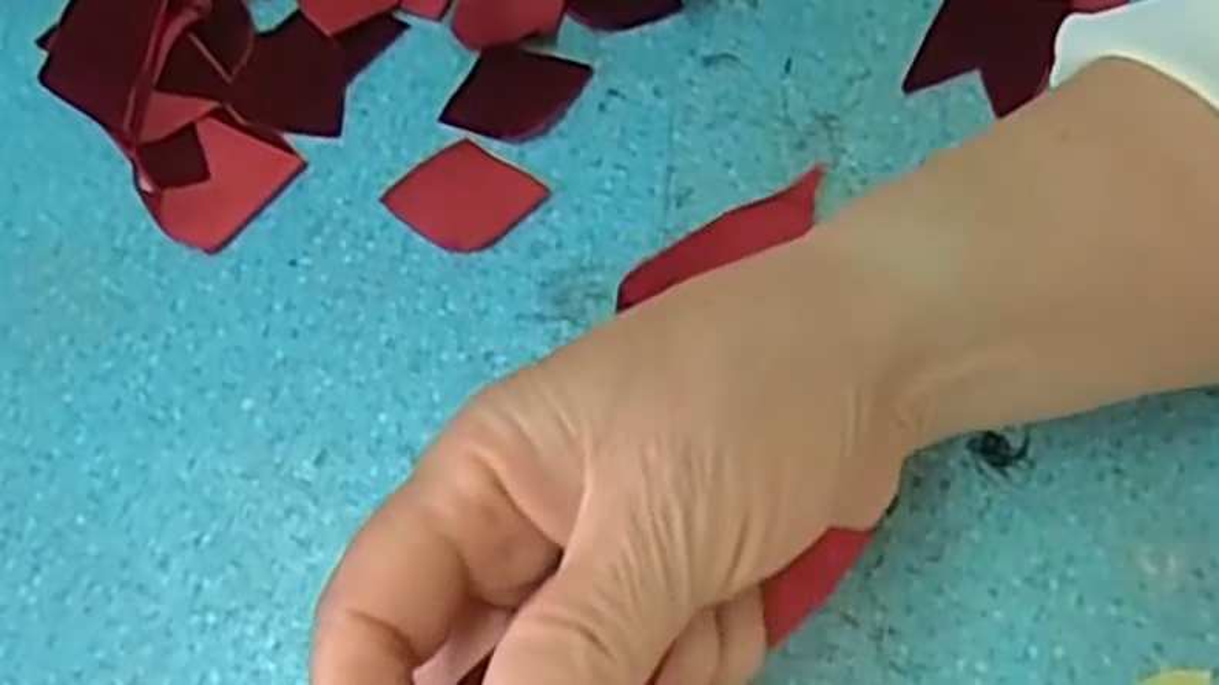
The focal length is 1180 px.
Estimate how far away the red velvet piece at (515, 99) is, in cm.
35.8
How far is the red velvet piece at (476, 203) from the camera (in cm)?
34.4
